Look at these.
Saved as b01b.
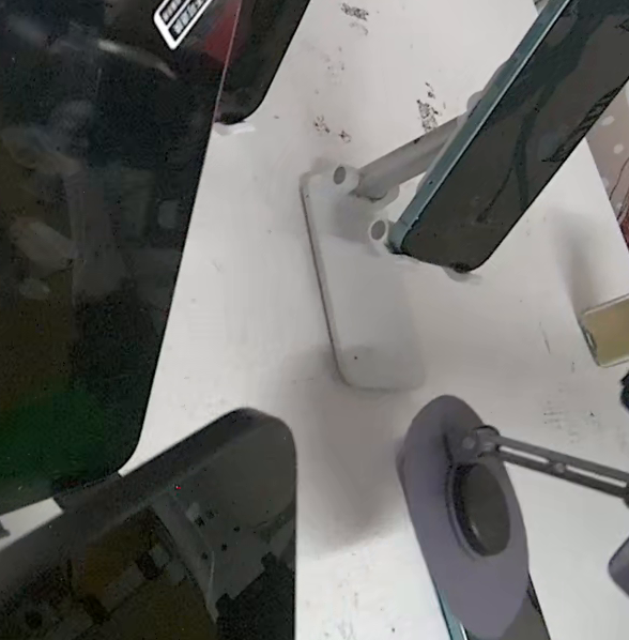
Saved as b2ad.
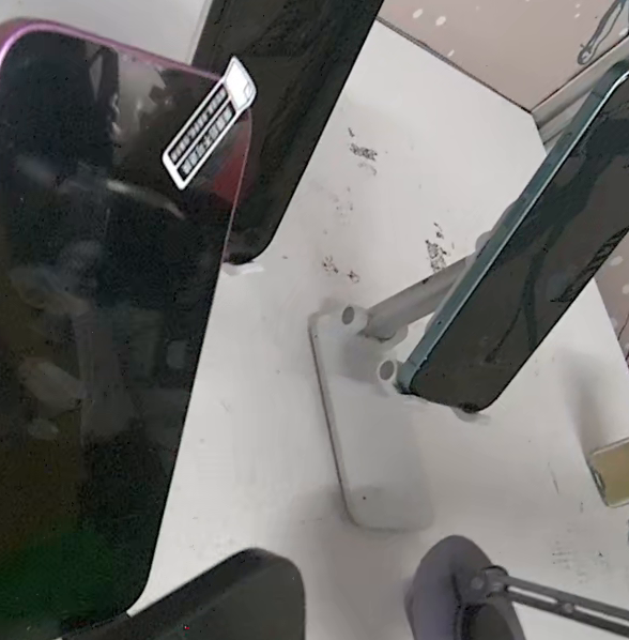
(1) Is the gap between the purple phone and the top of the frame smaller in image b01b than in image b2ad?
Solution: Yes
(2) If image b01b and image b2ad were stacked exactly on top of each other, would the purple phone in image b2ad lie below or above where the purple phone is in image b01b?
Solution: Below
